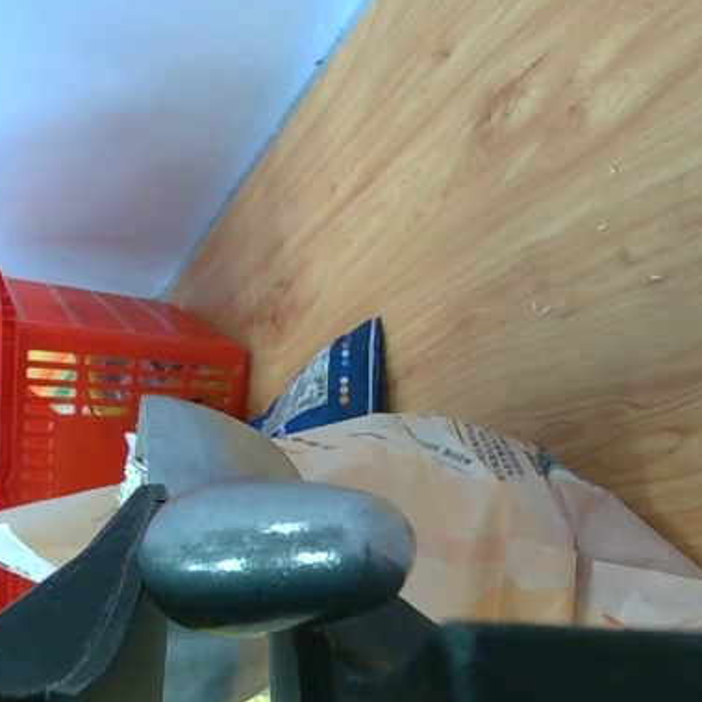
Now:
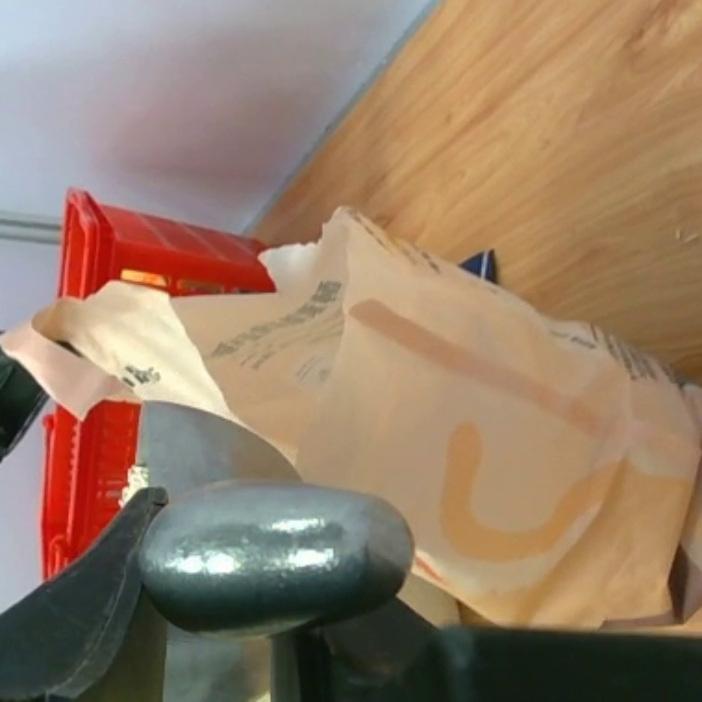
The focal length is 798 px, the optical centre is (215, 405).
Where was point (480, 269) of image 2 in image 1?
[369, 337]
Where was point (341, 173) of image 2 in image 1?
[244, 238]
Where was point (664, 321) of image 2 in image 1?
[530, 389]
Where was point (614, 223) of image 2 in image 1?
[480, 294]
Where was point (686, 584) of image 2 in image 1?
hidden
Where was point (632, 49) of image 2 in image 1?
[482, 130]
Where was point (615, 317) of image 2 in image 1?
[489, 384]
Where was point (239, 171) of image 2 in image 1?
[150, 237]
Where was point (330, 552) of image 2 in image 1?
moved
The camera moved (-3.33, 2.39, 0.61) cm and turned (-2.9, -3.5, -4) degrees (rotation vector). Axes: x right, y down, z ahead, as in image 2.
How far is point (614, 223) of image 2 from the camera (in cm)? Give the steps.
In image 1: (480, 294)
Lens distortion: small
Without the rotation = (480, 294) rotated by (2.9, 3.5, 4) degrees = (546, 271)
Parallax in x = 546 - 614 = -68 px
Pixels from centre = 546 - 215 = 331 px
Depth = (focal length × move right - pixels from centre × move ahead) / parallax = (798 × (-3.33) - 331 × 0.61) / (-68) = (-2657.34 - 201.91) / (-68) = -2859.25 / (-68) = 42.0 cm
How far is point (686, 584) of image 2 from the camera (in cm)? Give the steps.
In image 1: hidden, so can't triangulate
Depth ≈ 32.0 cm
